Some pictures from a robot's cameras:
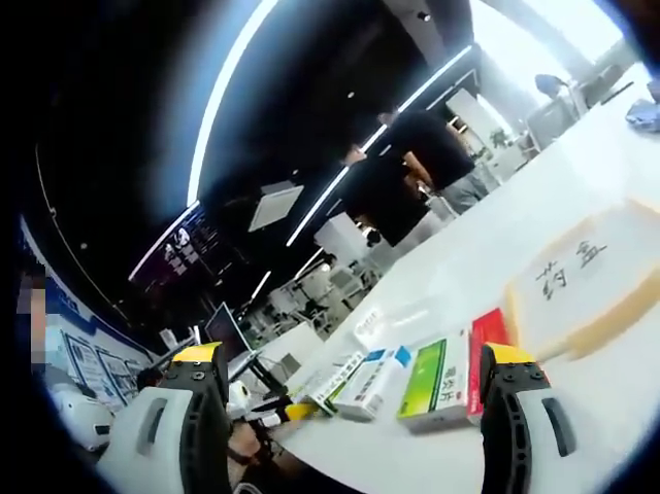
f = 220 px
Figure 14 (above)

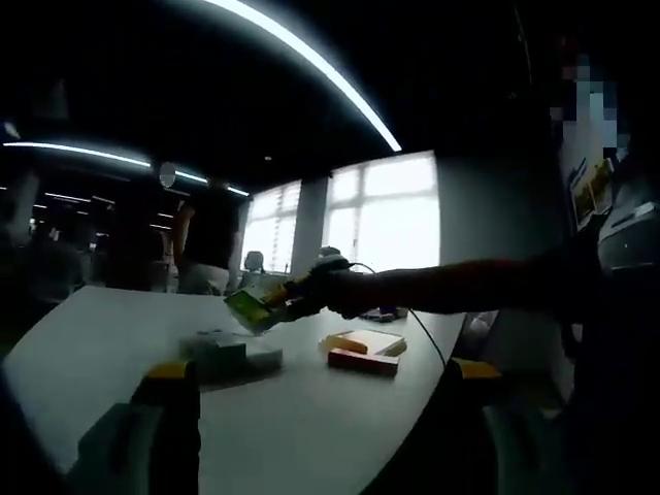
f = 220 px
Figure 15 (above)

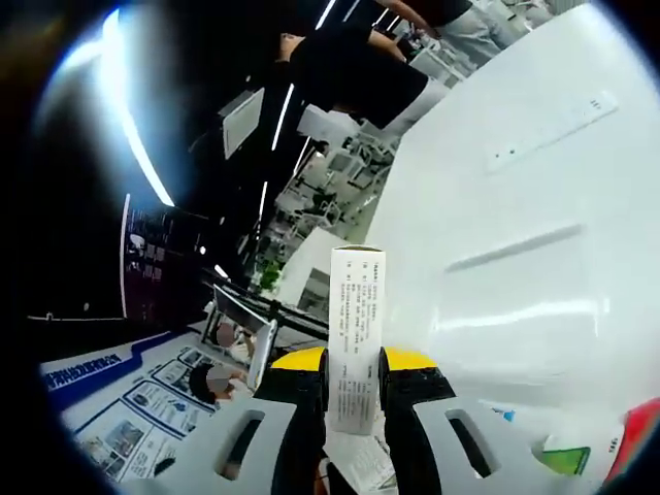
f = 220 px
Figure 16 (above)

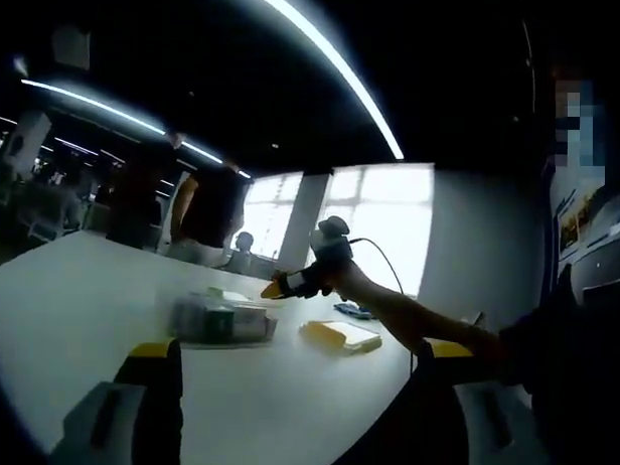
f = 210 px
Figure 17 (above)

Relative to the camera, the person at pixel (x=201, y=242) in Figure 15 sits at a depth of 1.2 m.
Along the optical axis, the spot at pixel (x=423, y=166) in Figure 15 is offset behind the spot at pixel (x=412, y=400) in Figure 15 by 2.3 m.
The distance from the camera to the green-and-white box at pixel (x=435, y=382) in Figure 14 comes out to 0.2 m.
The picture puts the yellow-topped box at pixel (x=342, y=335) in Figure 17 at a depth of 0.4 m.
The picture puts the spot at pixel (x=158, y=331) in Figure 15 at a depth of 0.4 m.
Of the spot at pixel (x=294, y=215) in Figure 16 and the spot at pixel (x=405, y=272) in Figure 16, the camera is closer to the spot at pixel (x=405, y=272) in Figure 16.
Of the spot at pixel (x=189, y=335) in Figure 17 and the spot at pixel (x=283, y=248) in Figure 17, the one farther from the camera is the spot at pixel (x=283, y=248) in Figure 17.
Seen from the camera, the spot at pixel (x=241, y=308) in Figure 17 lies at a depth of 0.3 m.
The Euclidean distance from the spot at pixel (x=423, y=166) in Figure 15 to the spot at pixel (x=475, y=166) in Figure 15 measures 0.7 m.
